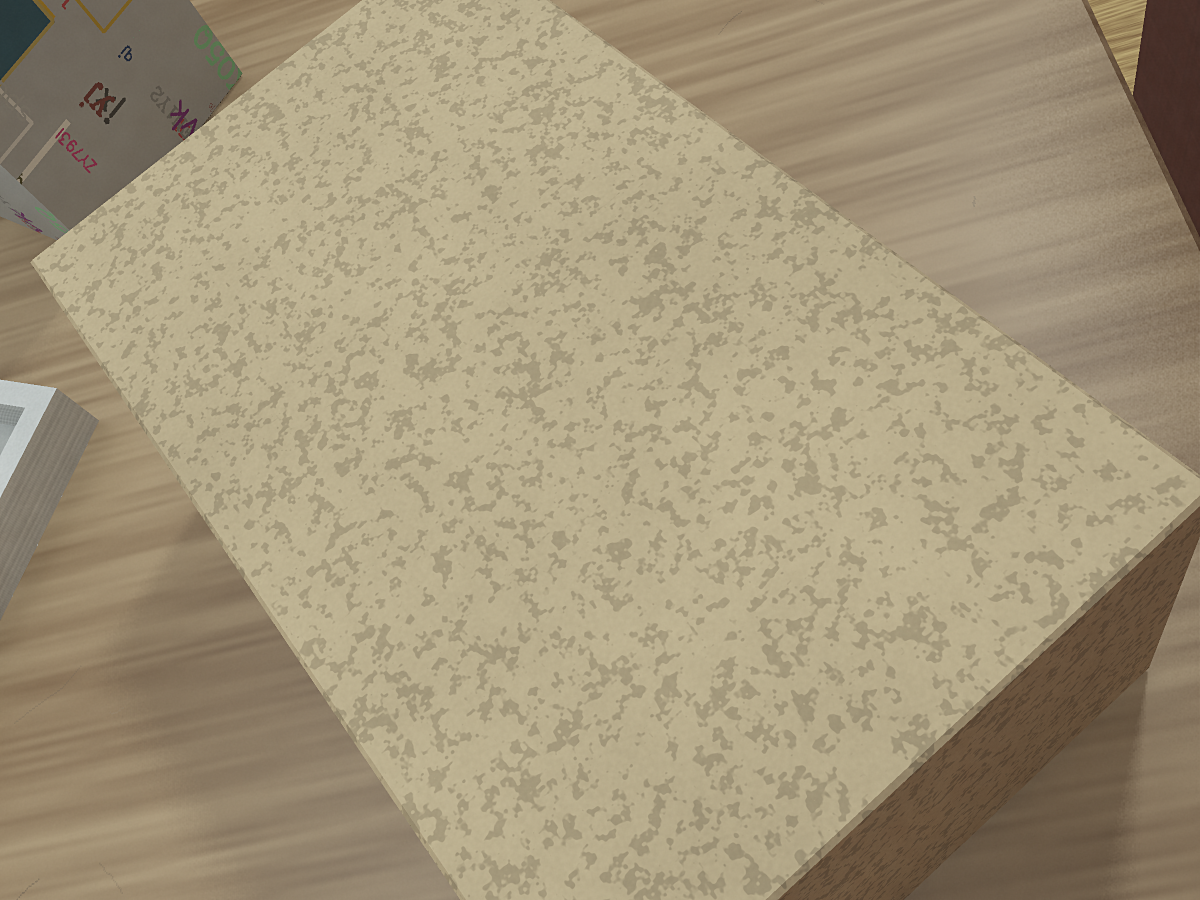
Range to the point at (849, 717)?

0.153 metres.

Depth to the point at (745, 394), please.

0.178 metres.

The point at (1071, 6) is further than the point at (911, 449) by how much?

0.126 metres.

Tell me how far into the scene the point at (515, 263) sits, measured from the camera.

0.202 metres.

